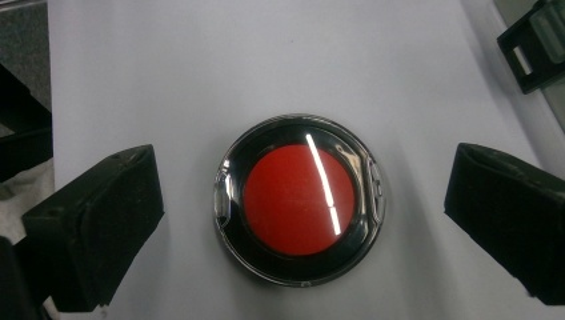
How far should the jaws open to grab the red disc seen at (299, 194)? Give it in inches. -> 1.5 in
